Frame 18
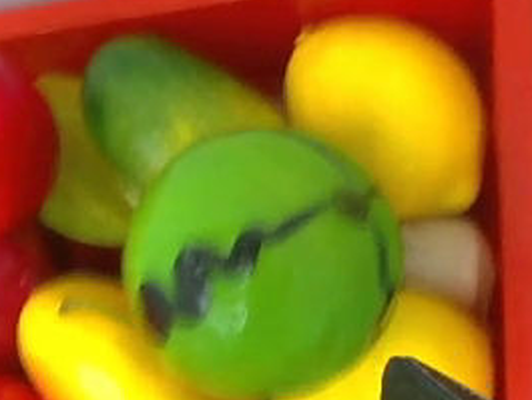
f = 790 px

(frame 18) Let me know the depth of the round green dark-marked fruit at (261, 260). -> 204mm
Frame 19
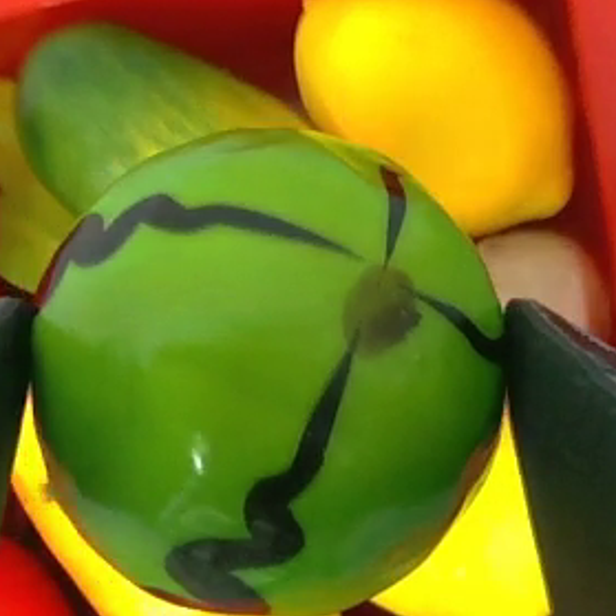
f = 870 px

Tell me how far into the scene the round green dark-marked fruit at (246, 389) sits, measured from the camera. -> 111mm
